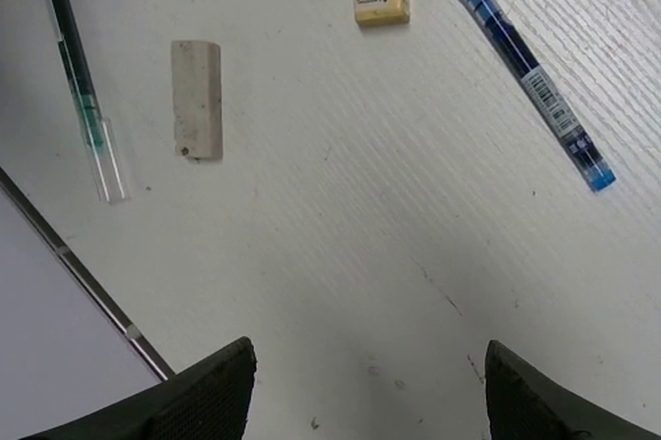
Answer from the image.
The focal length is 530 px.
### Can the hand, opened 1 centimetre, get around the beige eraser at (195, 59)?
No

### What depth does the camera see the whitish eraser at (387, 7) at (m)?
0.218 metres

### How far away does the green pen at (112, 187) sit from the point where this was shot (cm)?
28.6 centimetres

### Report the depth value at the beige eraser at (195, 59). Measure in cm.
24.7 centimetres

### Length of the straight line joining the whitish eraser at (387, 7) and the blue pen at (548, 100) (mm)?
78 millimetres

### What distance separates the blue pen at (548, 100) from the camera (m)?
0.215 metres

